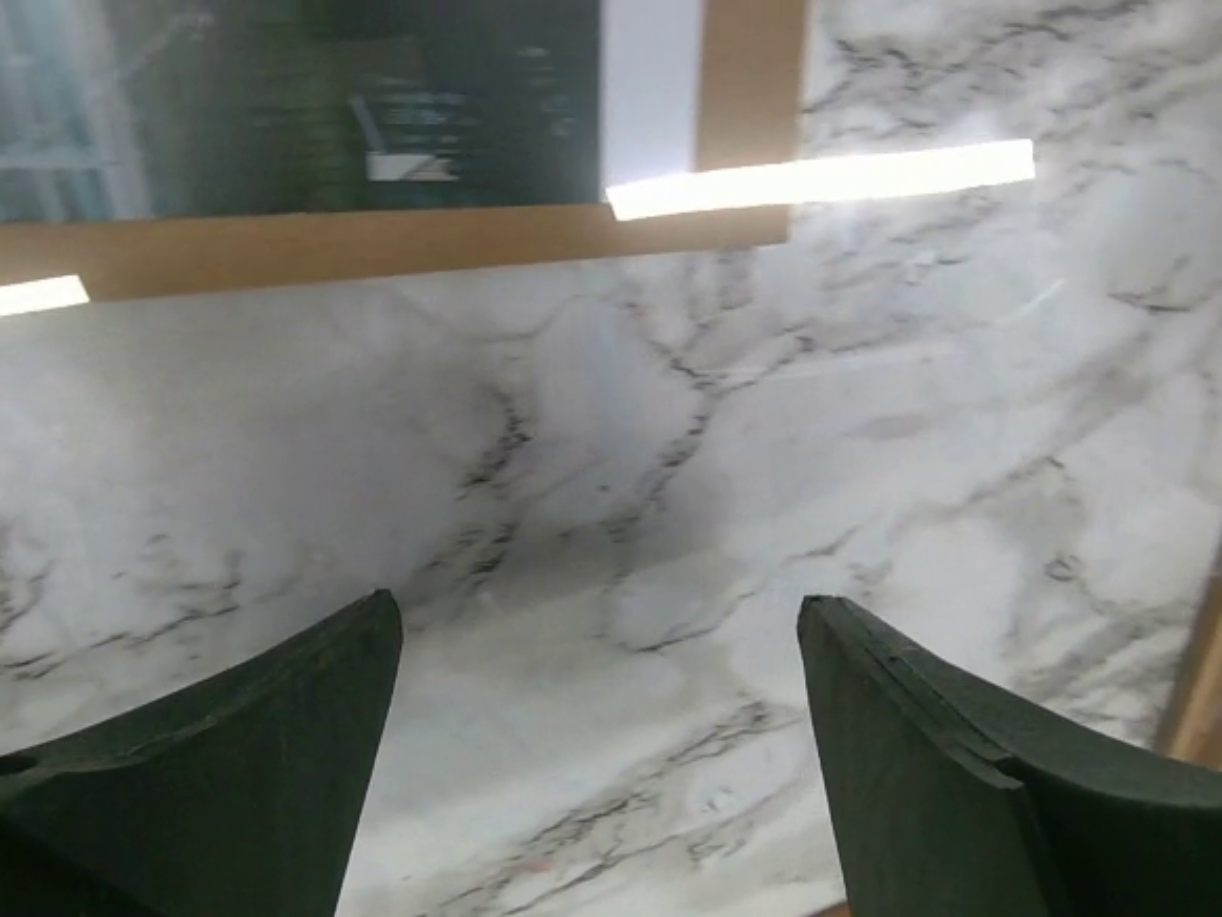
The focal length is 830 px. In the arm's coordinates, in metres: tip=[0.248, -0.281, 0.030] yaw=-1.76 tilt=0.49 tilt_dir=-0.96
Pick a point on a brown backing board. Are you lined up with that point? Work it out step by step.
Brown backing board: pixel (754, 36)
Where the gripper would land: (579, 572)
Error right in the image ≈ 0.028 m
Error up in the image ≈ 0.092 m
Image right, in the arm's axes = (cos(yaw), sin(yaw)) = (cos(-1.76), sin(-1.76)) = (-0.188, -0.982)
Image up, in the arm's axes = (-sin(yaw), cos(yaw)) = (0.982, -0.188)
Move = error right × image right + error up × image up = 0.028 × (-0.188, -0.982) + 0.092 × (0.982, -0.188) = (0.085, -0.045) m
Target = tip + move = (0.248, -0.281) + (0.085, -0.045) = (0.333, -0.326) m
Length of the move = √(0.085² + (-0.045)²) = 0.096 m
Lined up (within 0.02 m)? 0.096 ≥ 0.02, so no
